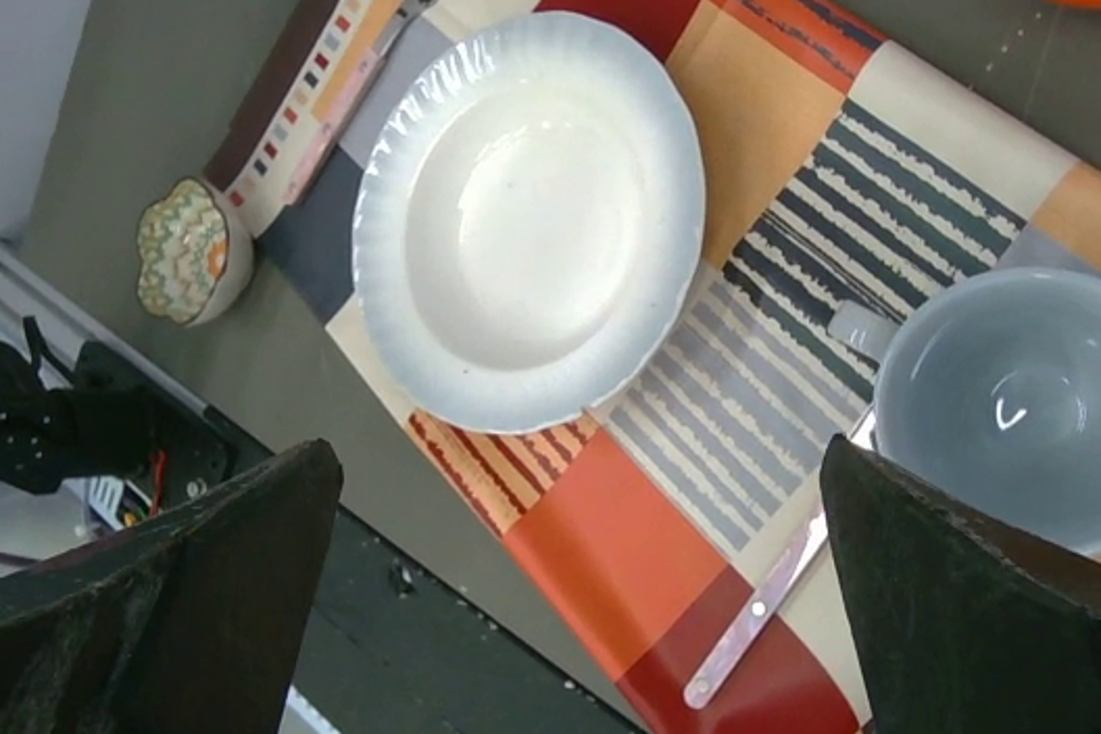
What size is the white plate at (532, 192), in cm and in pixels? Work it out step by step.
Actual size ~ 20.5 cm
Edge pixels: (529, 15), (529, 430)
Size in the image = 430 - 15 = 415 px
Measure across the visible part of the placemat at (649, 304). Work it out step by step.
Actual size ~ 30.8 cm
Edge pixels: (449, 478), (927, 65)
Size in the image = sqrt((927 - 449)**2 + (478 - 65)**2) = 632 px
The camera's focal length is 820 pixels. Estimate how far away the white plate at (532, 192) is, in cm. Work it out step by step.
Depth = focal length * actual size / size in the image = 820 * 20.5 / 415 = 40.5 cm
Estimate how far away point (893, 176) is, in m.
0.346
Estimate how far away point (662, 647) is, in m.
0.387
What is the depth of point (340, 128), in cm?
51.6
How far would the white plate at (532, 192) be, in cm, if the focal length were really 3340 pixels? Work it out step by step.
Depth = focal length * actual size / size in the image = 3340 * 20.5 / 415 = 165.0 cm
